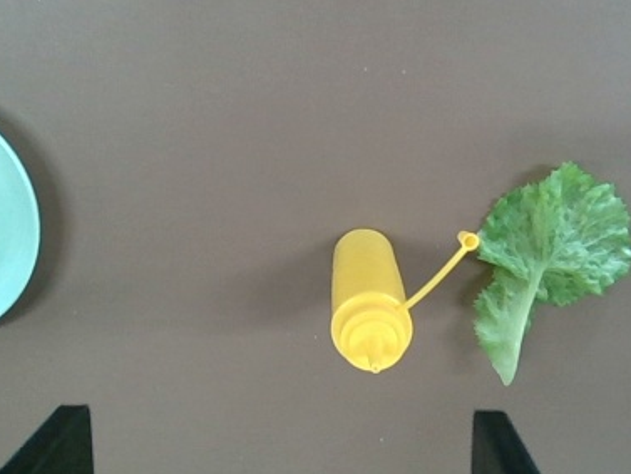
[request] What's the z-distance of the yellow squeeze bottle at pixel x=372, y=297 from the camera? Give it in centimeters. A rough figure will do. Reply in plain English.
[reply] The camera sees the yellow squeeze bottle at pixel x=372, y=297 at a depth of 38 cm.
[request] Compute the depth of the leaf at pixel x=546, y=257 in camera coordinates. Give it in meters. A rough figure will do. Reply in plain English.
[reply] The leaf at pixel x=546, y=257 appears at a camera distance of 0.49 m.
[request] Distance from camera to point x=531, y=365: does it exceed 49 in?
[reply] No.
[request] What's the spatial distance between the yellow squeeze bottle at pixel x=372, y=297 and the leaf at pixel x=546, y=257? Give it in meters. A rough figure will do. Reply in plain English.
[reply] The estimated distance from the leaf at pixel x=546, y=257 to the yellow squeeze bottle at pixel x=372, y=297 is 0.18 m.
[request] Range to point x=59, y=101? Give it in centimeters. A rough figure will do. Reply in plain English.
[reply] In camera coordinates, point x=59, y=101 has a depth of 49 cm.
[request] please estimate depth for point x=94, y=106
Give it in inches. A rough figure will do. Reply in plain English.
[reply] The range from the camera to point x=94, y=106 is 19 in.
